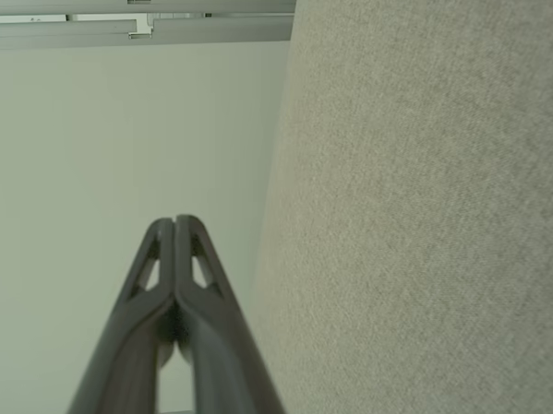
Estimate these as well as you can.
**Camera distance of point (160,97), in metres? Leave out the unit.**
0.636

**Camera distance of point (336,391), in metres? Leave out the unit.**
0.308

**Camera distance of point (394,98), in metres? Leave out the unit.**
0.229

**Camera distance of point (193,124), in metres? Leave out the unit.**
0.671

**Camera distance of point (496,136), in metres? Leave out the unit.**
0.175

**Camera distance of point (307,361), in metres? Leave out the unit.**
0.354

